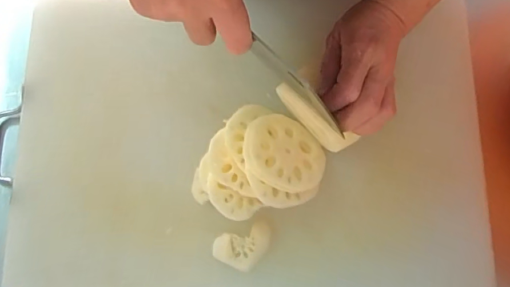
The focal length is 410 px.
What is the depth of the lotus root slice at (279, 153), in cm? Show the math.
Edges: (243, 155), (325, 155)
True size ≈ 7.6 cm
Size in pixels = 325 − 243 = 82 px
Depth = focal length × true size ÷ size in pixels = 410 × 7.6 ÷ 82 = 38.0 cm
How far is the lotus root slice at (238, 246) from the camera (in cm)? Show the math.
Edges: (212, 246), (270, 246)
True size ≈ 5.6 cm
Size in pixels = 270 − 212 = 58 px
Depth = focal length × true size ÷ size in pixels = 410 × 5.6 ÷ 58 = 39.6 cm
